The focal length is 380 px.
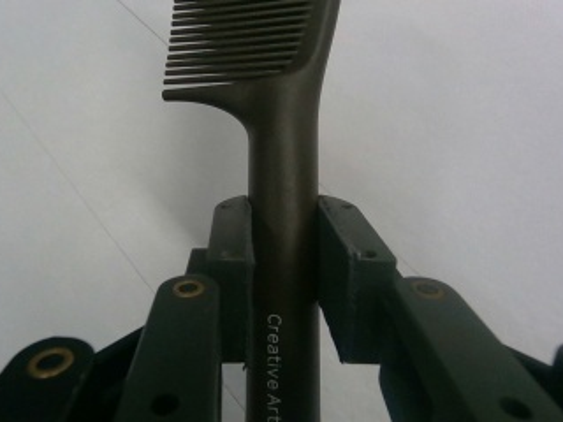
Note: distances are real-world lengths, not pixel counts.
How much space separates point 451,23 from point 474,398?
0.25 metres

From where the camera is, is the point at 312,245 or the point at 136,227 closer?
the point at 312,245

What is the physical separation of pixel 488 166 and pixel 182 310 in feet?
0.61

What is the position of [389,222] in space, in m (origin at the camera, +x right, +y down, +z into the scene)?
(0.050, 0.005, 0.184)

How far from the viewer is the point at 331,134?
8.00 inches

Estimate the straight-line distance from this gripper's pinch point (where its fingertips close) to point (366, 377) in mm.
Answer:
83

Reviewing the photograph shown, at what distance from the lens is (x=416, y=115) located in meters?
0.21

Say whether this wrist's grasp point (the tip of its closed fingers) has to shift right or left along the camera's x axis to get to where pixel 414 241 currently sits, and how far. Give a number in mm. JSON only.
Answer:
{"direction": "right", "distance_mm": 62}

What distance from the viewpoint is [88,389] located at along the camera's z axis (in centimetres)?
5.4

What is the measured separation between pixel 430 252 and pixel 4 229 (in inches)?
7.95

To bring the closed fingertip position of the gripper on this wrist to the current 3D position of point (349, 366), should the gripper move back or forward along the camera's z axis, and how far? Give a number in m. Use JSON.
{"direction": "forward", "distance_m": 0.045}

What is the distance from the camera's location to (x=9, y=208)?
0.586ft

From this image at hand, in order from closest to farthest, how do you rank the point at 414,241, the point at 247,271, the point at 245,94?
the point at 247,271 < the point at 245,94 < the point at 414,241

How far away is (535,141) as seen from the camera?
0.21 meters

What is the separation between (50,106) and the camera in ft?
0.67

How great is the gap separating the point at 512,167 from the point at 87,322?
0.21 m

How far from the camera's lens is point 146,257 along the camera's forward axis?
6.78 inches

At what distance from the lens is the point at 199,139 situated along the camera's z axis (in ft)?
0.65

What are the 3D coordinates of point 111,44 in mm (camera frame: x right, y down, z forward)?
(-104, -102, 224)

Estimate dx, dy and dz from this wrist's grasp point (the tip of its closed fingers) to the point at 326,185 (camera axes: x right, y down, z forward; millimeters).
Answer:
(23, -19, 78)

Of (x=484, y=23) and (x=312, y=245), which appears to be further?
(x=484, y=23)

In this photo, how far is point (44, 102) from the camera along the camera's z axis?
0.20 m

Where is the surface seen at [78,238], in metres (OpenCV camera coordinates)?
(-0.097, 0.013, 0.174)

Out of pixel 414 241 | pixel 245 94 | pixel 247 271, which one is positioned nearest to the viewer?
pixel 247 271

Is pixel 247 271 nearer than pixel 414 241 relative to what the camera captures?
Yes

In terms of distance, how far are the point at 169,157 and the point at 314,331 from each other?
0.14 meters

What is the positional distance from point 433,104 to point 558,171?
2.65 inches
